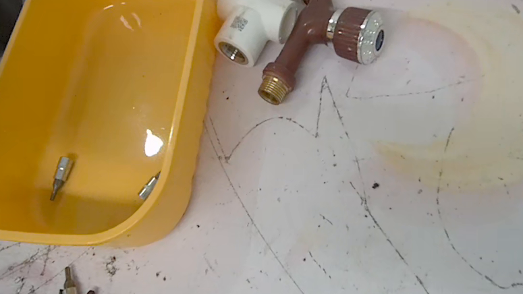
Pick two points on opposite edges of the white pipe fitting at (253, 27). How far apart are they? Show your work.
True size ≈ 5.6 cm
Opposite edges: (220, 16), (286, 38)
Size in the image = √((286 − 220)² + (38 − 16)²) = 70 px
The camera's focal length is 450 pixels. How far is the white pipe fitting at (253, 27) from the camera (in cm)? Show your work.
Depth = focal length × true size / size in the image = 450 × 5.6 / 70 = 36.0 cm
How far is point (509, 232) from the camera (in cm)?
28.8
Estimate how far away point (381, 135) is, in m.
0.333
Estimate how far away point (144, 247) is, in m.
0.340
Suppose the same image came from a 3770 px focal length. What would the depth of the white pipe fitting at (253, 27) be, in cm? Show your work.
Depth = focal length × true size / size in the image = 3770 × 5.6 / 70 = 301.6 cm
